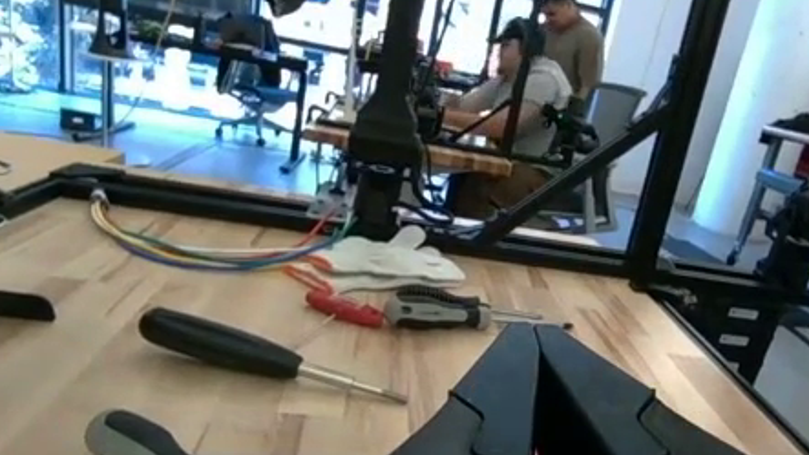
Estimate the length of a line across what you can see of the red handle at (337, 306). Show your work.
Actual span: about 7.5 cm
Endpoints: (305, 296), (382, 322)
Span in pixels = sqrt((382 - 305)^2 + (322 - 296)^2) = 81 px
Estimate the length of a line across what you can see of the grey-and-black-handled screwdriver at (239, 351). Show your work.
Actual span: about 15.9 cm
Endpoints: (140, 319), (355, 390)
Span in pixels = sqrt((355 - 140)^2 + (390 - 319)^2) = 226 px
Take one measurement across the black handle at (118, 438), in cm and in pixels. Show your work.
Actual span: about 4.5 cm
Endpoints: (86, 441), (170, 434)
Span in pixels = sqrt((170 - 86)^2 + (441 - 434)^2) = 84 px
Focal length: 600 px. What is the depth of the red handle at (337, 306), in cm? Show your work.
Distance from the camera = focal length * actual span / span in pixels = 600 * 7.5 / 81 = 55.6 cm
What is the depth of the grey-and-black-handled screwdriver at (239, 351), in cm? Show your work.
Distance from the camera = focal length * actual span / span in pixels = 600 * 15.9 / 226 = 42.2 cm
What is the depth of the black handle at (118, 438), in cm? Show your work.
Distance from the camera = focal length * actual span / span in pixels = 600 * 4.5 / 84 = 32.1 cm
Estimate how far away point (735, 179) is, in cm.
414.2
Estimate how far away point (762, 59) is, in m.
4.03
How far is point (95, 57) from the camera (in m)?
3.50
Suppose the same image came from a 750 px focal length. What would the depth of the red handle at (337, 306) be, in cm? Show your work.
Distance from the camera = focal length * actual span / span in pixels = 750 * 7.5 / 81 = 69.4 cm
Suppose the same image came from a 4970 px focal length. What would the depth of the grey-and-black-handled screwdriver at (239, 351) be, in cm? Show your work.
Distance from the camera = focal length * actual span / span in pixels = 4970 * 15.9 / 226 = 349.7 cm
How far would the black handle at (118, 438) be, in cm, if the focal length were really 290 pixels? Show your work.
Distance from the camera = focal length * actual span / span in pixels = 290 * 4.5 / 84 = 15.5 cm
